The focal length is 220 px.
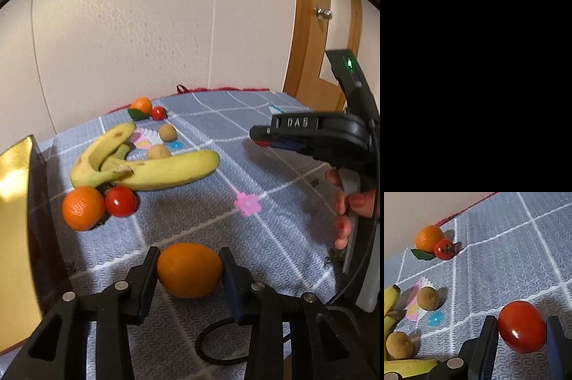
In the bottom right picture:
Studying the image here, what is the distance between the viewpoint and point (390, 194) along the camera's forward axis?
0.34 m

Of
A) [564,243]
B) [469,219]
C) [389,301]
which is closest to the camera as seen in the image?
[564,243]

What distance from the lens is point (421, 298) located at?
0.22m

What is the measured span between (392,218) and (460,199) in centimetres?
13.5

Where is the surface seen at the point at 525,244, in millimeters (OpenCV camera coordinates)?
(49, -42, 217)

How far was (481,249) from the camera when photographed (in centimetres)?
25.0

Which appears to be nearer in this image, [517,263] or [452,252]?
[517,263]

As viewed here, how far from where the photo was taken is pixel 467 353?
0.309ft

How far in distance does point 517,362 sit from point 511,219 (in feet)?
0.59

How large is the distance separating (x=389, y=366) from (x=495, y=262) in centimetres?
14.5

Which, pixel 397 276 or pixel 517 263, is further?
pixel 397 276

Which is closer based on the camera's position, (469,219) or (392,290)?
(392,290)

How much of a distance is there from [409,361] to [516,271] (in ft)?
0.41

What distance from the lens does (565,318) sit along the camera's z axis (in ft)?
0.47

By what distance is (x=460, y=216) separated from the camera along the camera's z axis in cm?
33.0

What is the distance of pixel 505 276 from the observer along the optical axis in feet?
0.67

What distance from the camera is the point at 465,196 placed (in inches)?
13.91

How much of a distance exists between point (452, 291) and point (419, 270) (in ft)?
0.29

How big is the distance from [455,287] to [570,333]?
134 mm

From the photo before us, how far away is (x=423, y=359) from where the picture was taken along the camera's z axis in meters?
0.19

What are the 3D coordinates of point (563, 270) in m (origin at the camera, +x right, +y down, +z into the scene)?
(0.072, -0.012, 0.171)

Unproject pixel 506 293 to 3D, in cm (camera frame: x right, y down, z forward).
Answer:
(2.5, 0.7, 19.0)

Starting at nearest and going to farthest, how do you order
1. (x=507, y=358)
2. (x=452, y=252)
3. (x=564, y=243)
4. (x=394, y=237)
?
1. (x=507, y=358)
2. (x=564, y=243)
3. (x=452, y=252)
4. (x=394, y=237)
